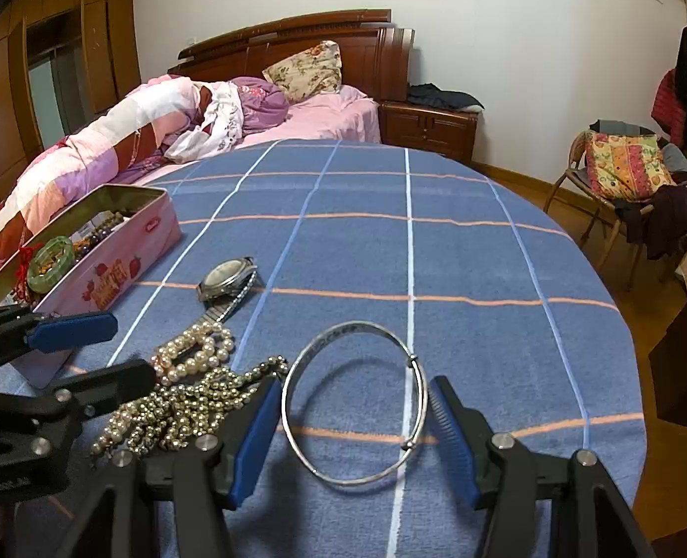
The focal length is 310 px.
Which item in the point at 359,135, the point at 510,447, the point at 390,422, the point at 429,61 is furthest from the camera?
the point at 429,61

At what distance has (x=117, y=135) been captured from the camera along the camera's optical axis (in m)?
0.696

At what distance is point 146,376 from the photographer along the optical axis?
0.111 meters

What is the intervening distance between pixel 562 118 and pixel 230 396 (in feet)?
7.034

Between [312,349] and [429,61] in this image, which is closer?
[312,349]

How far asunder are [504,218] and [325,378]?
209mm

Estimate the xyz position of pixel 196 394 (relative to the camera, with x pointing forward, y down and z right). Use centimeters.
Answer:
(13.1, 5.6, -7.3)

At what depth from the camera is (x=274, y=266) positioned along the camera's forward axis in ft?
0.698

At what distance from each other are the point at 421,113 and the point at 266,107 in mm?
802

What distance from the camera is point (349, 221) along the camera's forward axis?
24.8cm

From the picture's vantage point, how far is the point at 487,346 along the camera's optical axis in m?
0.150

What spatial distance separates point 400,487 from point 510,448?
0.058 meters

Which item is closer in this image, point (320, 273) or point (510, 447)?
point (510, 447)

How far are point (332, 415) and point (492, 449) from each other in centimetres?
8.1

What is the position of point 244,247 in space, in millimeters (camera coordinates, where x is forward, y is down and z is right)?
(232, -26, -78)

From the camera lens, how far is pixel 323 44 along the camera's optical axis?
1.374 m

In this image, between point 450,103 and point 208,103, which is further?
point 450,103

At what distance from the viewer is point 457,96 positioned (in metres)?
1.442

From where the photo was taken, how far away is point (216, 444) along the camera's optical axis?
7.1 centimetres

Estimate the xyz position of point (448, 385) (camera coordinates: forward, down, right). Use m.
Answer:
(0.104, 0.039, 0.039)

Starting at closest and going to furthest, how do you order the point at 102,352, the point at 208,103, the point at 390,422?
the point at 390,422 < the point at 102,352 < the point at 208,103

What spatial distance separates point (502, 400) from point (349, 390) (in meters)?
0.076

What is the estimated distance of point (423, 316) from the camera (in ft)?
0.561
